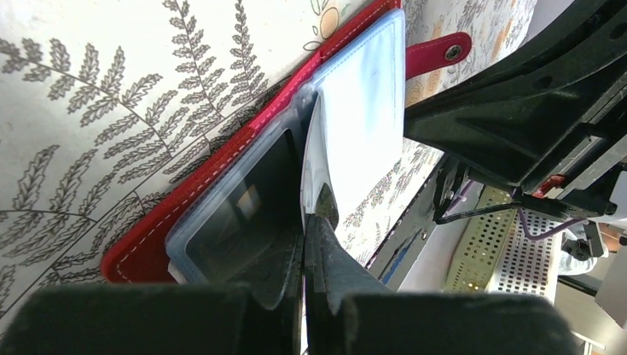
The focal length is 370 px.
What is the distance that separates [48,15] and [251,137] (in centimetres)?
6.1

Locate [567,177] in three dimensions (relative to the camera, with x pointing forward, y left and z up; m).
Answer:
(0.203, -0.142, 0.000)

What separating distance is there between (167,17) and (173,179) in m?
0.042

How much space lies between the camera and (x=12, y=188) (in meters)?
0.071

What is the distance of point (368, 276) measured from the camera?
0.281ft

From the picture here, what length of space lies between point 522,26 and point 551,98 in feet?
1.472

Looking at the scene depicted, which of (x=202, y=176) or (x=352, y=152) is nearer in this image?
(x=202, y=176)

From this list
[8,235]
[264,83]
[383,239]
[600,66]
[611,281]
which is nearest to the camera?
[8,235]

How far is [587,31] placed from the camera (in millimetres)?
179

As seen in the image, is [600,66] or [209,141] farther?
[600,66]

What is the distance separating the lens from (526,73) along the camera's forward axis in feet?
0.637

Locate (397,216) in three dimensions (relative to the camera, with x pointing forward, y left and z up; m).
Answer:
(0.316, -0.072, -0.033)

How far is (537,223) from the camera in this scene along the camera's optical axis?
2.594ft

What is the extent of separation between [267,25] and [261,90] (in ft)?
0.066

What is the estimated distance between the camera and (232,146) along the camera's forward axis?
11.2 centimetres

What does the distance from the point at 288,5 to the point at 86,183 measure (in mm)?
80

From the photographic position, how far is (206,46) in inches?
3.83

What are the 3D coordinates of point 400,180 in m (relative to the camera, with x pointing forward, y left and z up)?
(0.290, -0.069, -0.002)

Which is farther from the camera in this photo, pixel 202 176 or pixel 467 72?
pixel 467 72

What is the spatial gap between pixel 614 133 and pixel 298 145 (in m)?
0.158

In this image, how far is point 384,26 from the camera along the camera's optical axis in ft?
0.508

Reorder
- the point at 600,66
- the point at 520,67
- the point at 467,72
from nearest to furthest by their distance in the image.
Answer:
the point at 600,66 → the point at 520,67 → the point at 467,72

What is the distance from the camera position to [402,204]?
1.041ft
